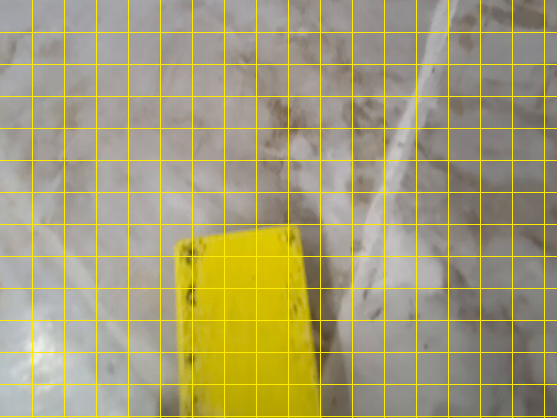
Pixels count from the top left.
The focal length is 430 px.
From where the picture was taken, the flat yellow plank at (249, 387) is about 92 mm away.
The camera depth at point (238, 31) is 129 mm.
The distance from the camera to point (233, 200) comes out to 115 mm.
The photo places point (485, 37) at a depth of 126 mm.
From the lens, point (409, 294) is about 108 mm away.
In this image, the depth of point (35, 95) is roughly 126 mm.
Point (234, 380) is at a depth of 92 mm.
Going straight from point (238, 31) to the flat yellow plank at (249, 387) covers 93 mm.
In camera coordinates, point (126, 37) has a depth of 130 mm.
